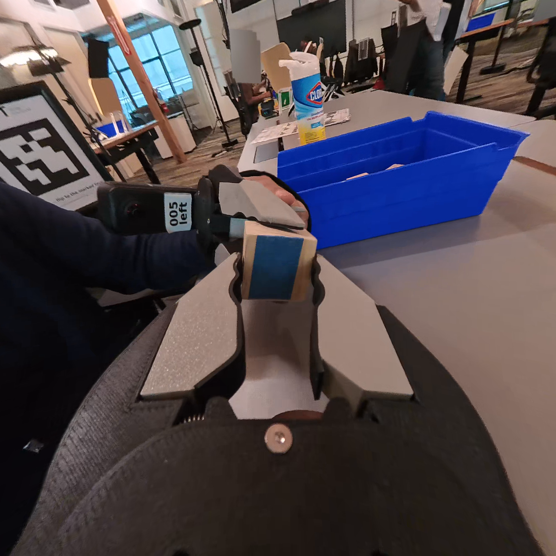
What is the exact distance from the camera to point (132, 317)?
1.652 feet

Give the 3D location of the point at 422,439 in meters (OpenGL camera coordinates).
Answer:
(0.033, -0.037, -0.053)

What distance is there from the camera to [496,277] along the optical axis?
0.254 m

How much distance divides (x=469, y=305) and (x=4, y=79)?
512.9 centimetres

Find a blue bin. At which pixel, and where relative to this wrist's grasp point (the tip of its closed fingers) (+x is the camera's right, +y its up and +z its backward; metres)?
[391, 192], offset (0.145, 0.095, -0.146)

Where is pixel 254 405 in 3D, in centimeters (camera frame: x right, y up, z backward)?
(-2.1, -11.7, -21.4)

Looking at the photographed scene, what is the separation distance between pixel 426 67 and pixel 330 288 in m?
2.475

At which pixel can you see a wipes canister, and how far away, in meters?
(308, 99), 0.659 meters

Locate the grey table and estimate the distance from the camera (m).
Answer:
(451, 301), 0.245 m

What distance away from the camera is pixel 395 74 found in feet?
5.886

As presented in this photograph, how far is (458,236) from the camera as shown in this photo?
0.315 meters

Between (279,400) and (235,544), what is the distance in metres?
0.189

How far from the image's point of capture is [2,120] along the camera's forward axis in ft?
1.861

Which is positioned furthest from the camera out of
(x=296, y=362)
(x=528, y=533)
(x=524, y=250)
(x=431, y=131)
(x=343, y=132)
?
(x=343, y=132)

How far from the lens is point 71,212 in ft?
1.205

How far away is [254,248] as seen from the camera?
12.5 centimetres

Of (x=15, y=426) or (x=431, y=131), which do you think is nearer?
(x=15, y=426)

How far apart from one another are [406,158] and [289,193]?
0.353 m

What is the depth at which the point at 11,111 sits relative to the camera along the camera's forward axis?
1.875ft

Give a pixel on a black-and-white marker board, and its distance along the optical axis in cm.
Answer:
[36,150], 61.9 cm

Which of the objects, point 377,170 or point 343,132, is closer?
point 377,170
